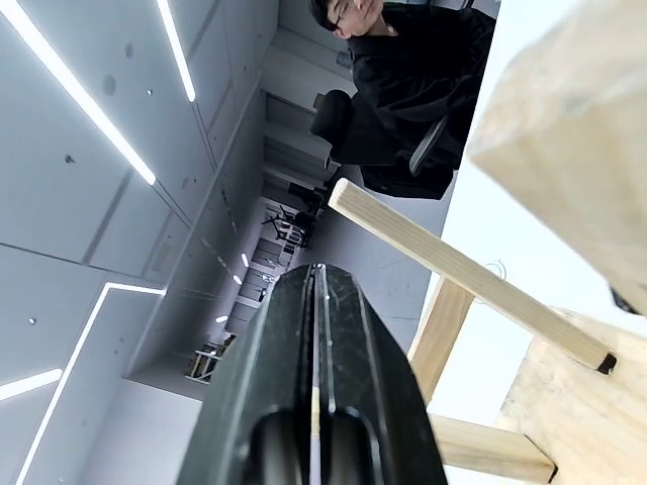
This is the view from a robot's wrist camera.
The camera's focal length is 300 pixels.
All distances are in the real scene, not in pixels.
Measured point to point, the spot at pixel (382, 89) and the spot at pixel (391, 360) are 113.0 centimetres apart.
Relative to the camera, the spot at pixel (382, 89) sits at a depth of 101.5 centimetres.
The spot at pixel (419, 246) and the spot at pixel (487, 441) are 17.3 centimetres apart.
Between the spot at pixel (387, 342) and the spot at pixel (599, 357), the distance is 24.1 centimetres.
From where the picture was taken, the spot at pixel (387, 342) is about 6.4 centimetres away.
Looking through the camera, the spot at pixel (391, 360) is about 6.1 centimetres away.
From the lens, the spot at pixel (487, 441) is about 23.6 centimetres away.
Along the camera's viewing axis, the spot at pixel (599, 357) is 21.5 centimetres out.
